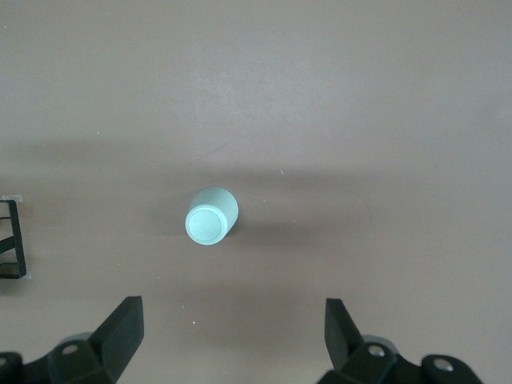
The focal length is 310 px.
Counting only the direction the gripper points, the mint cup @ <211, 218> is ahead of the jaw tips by 24.1 cm.
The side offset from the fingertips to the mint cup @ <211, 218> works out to 4.7 cm to the left.
